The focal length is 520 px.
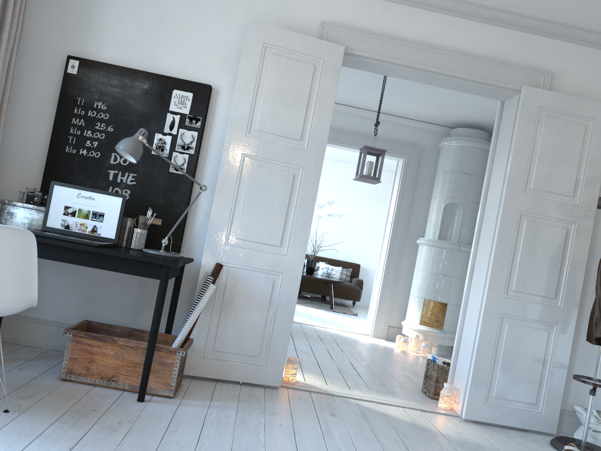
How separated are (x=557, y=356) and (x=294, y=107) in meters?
2.48

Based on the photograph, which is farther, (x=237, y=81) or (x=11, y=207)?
(x=237, y=81)

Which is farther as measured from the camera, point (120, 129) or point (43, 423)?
point (120, 129)

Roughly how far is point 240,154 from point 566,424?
295 centimetres

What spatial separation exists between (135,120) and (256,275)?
1.30m

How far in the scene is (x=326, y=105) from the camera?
3494mm

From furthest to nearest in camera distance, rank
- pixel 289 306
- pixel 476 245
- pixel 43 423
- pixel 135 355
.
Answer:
pixel 476 245 > pixel 289 306 > pixel 135 355 > pixel 43 423

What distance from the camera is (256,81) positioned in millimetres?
3386

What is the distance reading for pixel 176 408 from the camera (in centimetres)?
276

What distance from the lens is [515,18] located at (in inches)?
141

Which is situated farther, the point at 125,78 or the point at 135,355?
the point at 125,78

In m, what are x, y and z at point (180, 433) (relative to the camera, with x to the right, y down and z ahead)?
(-0.56, 0.93, 2.44)

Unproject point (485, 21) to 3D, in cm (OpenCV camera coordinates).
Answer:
(130, -150, 365)

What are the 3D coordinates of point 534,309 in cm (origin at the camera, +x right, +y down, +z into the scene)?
(161, 51, 359)

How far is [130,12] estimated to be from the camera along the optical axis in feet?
11.4

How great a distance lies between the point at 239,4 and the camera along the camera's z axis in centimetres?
354

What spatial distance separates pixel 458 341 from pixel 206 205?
2.12m

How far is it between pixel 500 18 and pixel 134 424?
11.2 feet

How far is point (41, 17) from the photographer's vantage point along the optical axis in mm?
3440

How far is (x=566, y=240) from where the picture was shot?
3.62m

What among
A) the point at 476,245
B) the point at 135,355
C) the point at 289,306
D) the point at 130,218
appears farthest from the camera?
the point at 476,245

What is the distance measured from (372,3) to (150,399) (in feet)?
9.59

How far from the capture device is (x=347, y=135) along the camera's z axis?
6594 millimetres
